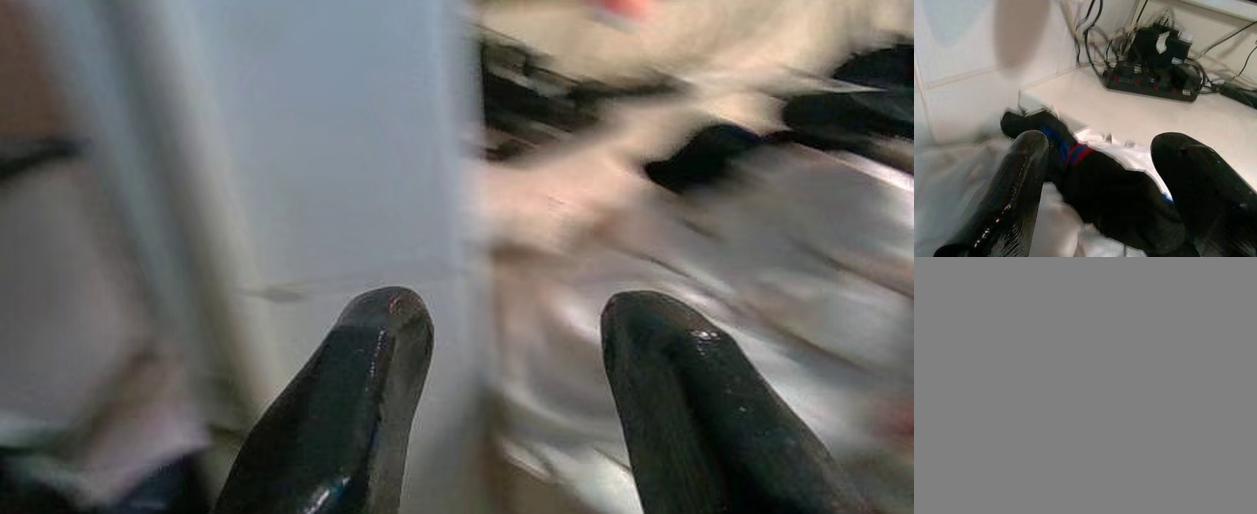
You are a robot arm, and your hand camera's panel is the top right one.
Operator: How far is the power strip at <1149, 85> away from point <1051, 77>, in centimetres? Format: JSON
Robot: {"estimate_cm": 22.4}
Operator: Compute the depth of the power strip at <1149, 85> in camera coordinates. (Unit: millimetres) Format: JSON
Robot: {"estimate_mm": 500}
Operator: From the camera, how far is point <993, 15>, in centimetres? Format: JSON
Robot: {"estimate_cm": 24.8}
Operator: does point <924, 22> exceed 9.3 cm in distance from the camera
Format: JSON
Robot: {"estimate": true}
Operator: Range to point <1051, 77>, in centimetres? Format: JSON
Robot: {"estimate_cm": 43.1}
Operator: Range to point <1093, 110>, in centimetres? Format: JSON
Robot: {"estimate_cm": 37.2}
